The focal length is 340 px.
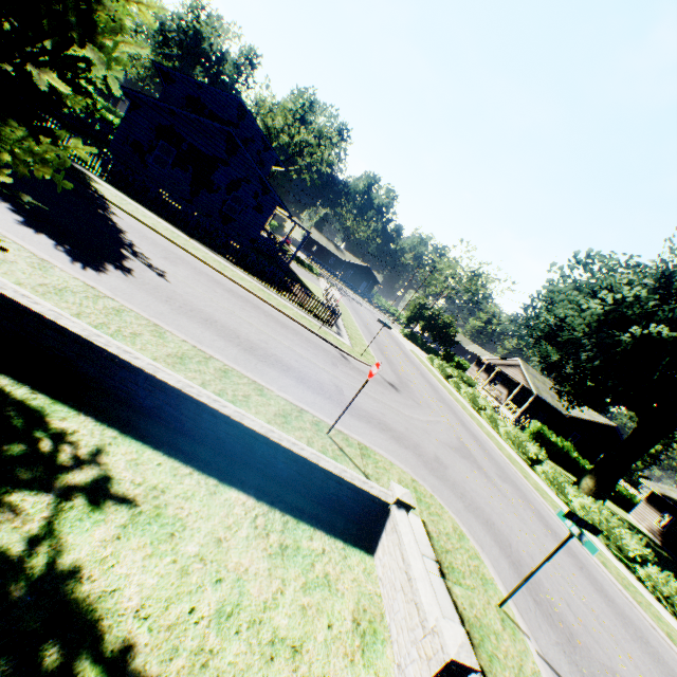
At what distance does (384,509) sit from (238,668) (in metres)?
3.51

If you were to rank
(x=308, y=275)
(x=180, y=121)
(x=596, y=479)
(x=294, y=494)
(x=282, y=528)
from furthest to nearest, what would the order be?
(x=308, y=275) → (x=596, y=479) → (x=180, y=121) → (x=294, y=494) → (x=282, y=528)

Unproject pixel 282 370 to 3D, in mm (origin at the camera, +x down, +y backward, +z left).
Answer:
(1029, -10797, 1771)

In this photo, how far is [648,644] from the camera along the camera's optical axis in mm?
10023

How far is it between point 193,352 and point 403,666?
684cm

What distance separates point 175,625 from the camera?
3.37 metres

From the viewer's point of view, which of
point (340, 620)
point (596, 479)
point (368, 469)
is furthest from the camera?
point (596, 479)

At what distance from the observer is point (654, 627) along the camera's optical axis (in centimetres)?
1141

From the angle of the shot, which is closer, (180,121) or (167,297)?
(167,297)

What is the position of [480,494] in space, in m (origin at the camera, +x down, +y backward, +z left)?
(5.61, -12.18, -5.12)

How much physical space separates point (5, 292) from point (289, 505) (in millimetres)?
5293

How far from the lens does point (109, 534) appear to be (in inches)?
146

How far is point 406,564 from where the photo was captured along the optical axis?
5.25 meters

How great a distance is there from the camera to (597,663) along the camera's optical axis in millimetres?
7434

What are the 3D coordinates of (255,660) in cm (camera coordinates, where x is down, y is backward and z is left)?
(336, -354, 87)

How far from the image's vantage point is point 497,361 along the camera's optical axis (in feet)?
144

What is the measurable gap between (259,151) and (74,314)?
101 ft

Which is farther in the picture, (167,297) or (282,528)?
(167,297)

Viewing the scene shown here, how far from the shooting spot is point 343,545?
18.9 feet

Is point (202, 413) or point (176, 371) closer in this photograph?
point (202, 413)

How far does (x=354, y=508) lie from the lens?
6301 millimetres

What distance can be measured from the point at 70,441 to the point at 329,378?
9.21 m

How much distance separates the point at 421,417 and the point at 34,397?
14765mm
